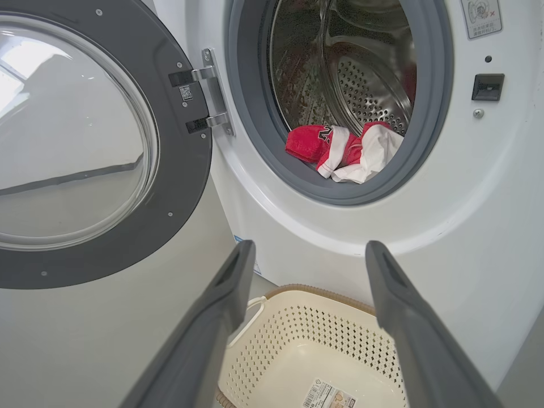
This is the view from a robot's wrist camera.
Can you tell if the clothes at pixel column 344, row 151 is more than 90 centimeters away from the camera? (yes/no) No
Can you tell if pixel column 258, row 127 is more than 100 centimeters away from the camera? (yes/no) No
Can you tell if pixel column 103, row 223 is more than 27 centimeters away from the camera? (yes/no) Yes
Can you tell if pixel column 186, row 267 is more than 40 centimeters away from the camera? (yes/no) Yes
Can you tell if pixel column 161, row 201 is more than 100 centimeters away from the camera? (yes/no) No
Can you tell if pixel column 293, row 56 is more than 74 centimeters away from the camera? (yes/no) No
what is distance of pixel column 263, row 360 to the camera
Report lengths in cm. 47.8
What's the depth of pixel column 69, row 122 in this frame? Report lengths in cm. 40.3
